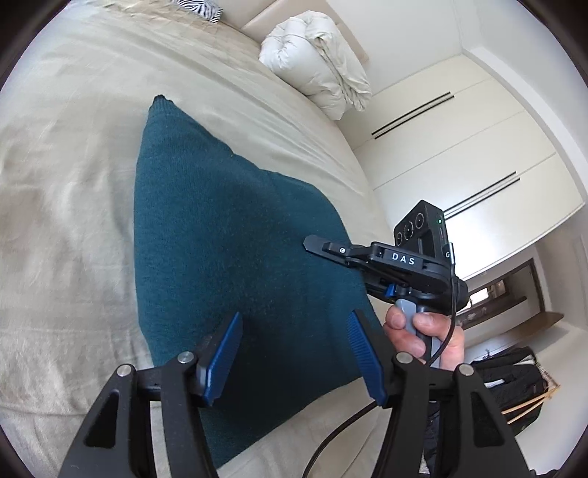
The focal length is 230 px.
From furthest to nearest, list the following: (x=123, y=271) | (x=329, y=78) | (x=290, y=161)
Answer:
(x=329, y=78)
(x=290, y=161)
(x=123, y=271)

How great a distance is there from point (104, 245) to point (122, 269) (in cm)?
2.3

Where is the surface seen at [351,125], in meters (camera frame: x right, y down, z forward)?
(0.619, -1.383, 2.085)

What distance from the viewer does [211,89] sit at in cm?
32.6

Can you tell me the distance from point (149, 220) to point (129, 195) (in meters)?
0.050

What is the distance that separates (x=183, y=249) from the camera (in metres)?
0.127

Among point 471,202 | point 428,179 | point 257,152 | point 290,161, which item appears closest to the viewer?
point 257,152

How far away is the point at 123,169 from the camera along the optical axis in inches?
5.70

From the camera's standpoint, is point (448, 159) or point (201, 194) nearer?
point (201, 194)

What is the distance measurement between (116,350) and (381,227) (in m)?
0.954

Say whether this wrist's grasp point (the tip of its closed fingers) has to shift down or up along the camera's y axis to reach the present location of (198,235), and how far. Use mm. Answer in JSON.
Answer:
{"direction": "up", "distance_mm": 46}

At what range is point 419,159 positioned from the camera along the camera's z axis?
163.8 cm

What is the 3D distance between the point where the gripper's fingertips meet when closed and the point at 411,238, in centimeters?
17.6

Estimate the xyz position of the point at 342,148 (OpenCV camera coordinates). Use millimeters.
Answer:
(247, -539, 1046)

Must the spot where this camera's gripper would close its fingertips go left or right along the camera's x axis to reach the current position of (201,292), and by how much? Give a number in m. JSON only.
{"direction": "left", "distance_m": 0.055}

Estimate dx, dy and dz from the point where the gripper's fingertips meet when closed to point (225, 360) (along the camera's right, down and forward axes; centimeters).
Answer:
(-2.8, 1.0, -4.8)

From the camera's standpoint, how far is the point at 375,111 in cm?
191.1

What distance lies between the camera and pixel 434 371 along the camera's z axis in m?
0.065

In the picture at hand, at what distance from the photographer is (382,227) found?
917 millimetres

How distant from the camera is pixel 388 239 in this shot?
915 mm

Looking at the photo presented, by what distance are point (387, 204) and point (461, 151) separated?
2.868ft

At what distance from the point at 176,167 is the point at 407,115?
92.45 inches

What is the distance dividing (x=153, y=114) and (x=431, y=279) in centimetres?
31.8

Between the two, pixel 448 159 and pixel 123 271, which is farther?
pixel 448 159

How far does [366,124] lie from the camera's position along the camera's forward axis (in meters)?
1.986

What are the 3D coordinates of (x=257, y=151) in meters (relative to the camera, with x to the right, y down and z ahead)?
(-0.063, -0.174, 0.351)

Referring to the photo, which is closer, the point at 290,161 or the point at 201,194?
the point at 201,194
